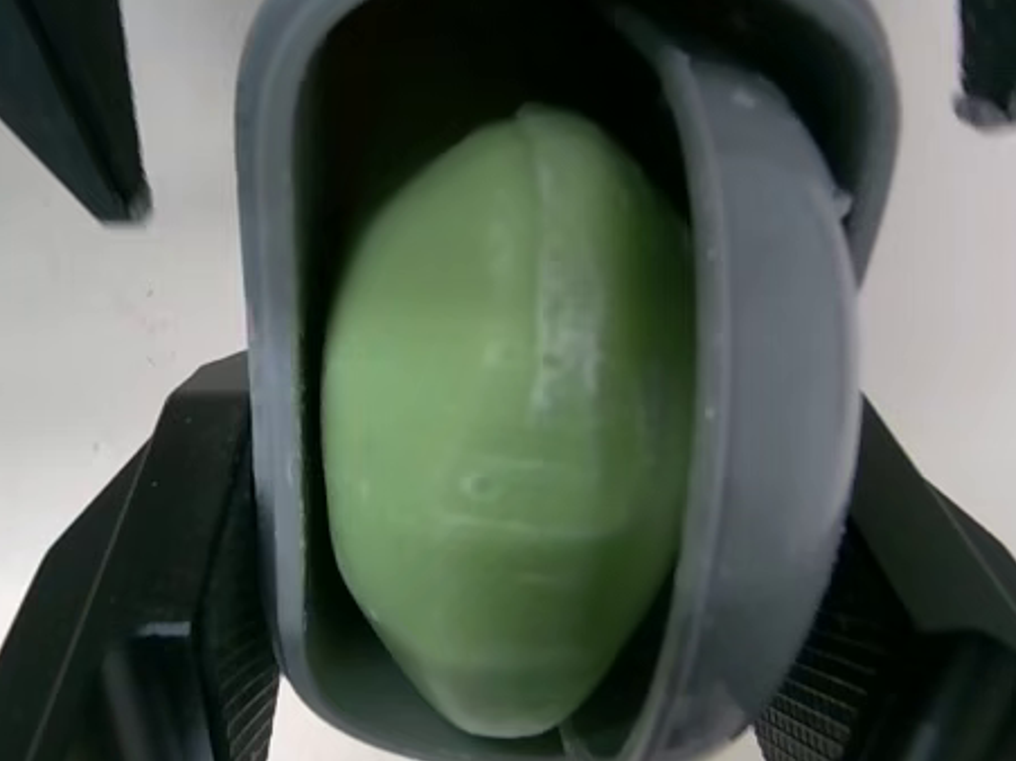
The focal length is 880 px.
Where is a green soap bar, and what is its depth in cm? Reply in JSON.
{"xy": [512, 347], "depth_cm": 5.3}
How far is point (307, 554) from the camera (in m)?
0.065
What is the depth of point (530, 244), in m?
0.054
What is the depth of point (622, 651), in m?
0.062
